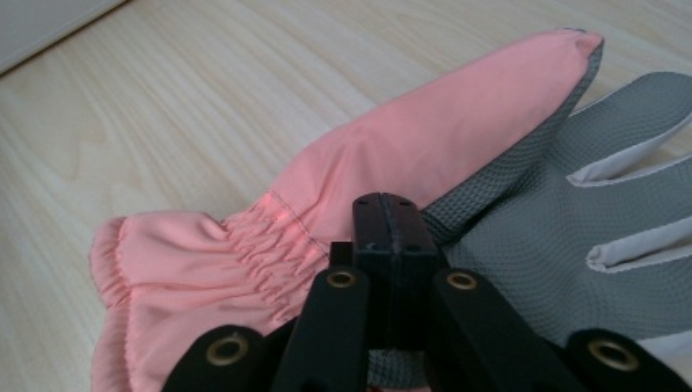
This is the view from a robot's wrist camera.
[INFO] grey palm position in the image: (523, 221)
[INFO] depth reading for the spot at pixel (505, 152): 83 mm
